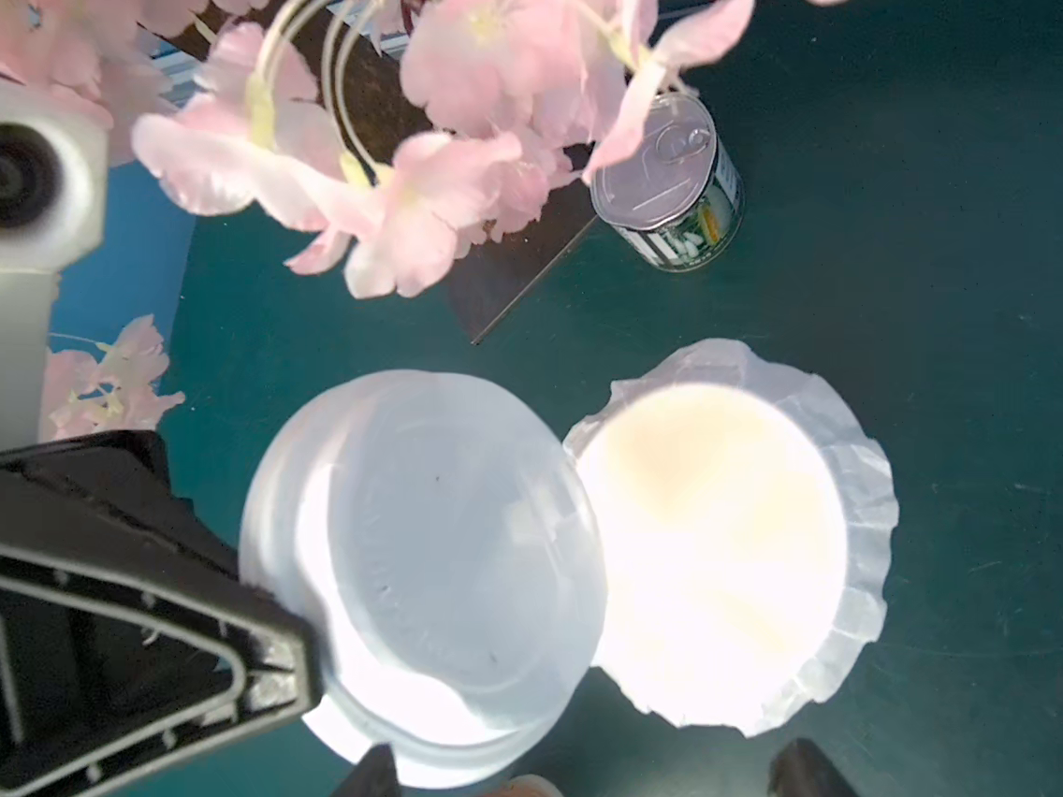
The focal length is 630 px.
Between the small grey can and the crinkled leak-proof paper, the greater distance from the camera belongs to the small grey can.
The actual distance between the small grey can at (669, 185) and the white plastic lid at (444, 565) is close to 11.0 inches.
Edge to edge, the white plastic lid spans 2.6 inches.
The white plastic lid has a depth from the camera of 5.0 inches.
